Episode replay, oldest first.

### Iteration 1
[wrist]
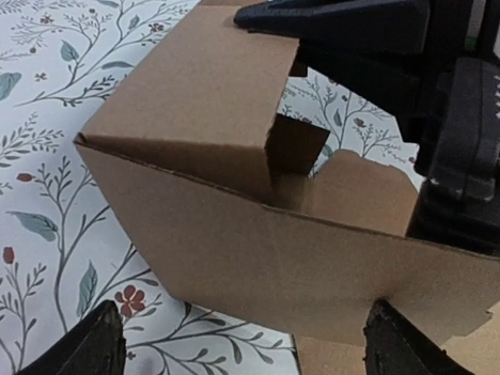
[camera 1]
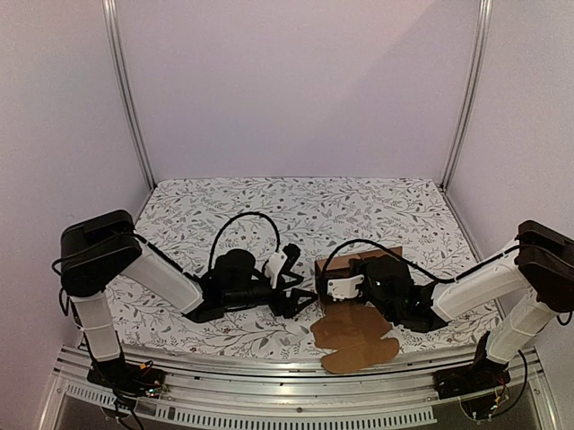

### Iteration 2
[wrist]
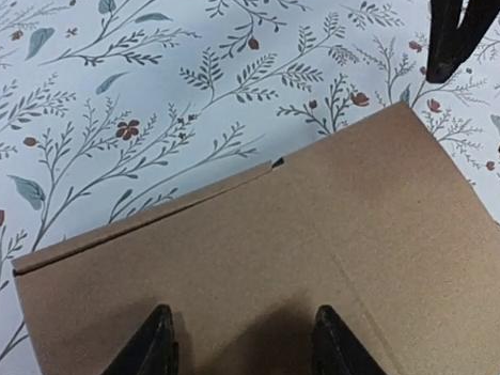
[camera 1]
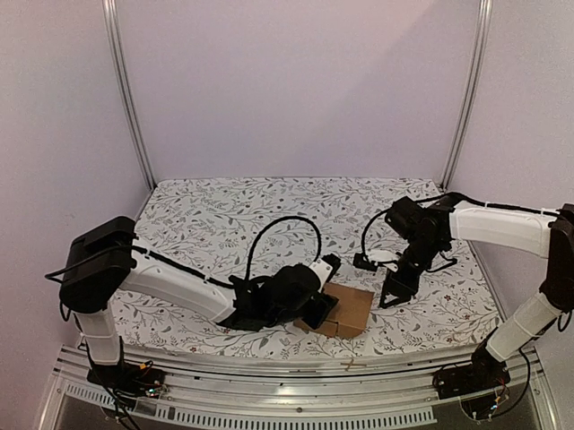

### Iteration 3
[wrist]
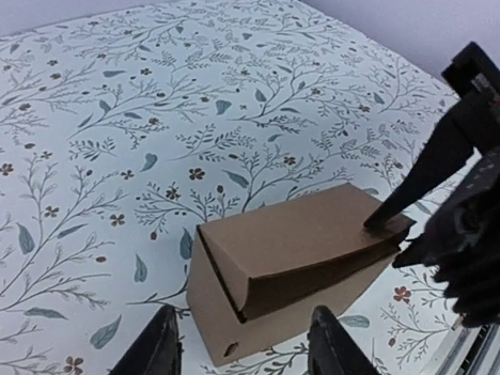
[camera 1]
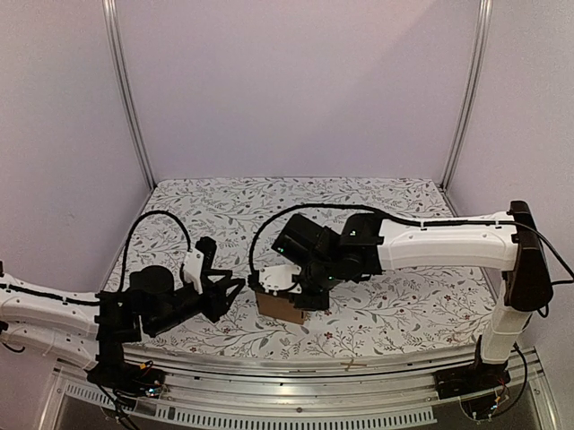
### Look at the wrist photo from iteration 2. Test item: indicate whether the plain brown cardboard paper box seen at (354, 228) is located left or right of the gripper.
right

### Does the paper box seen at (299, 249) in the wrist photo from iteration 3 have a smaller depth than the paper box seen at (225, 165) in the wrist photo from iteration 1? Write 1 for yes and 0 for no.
0

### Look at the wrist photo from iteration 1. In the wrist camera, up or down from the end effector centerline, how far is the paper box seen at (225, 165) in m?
0.042 up

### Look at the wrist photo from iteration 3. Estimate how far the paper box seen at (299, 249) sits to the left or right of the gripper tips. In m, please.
0.027 right

